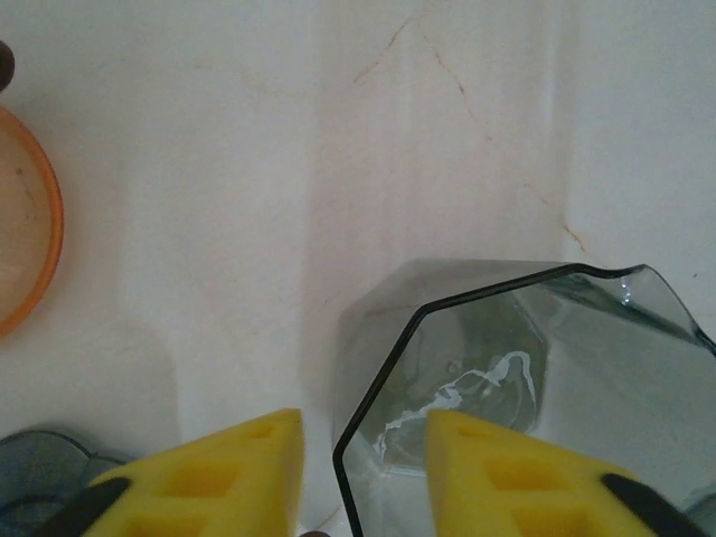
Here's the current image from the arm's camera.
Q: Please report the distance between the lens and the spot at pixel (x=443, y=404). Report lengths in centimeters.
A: Depth: 17.9 centimeters.
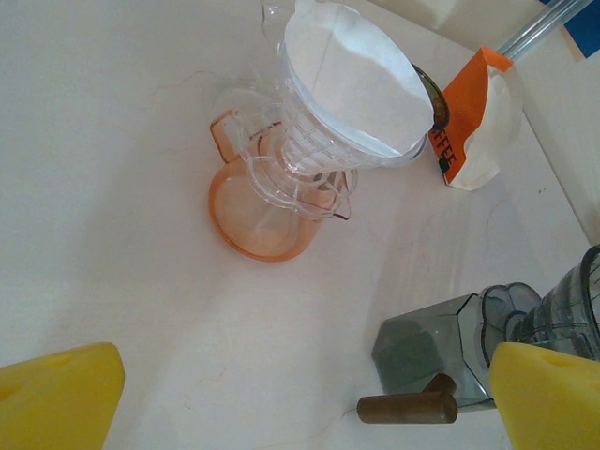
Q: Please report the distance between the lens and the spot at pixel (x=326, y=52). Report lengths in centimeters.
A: Depth: 21.0 centimeters.
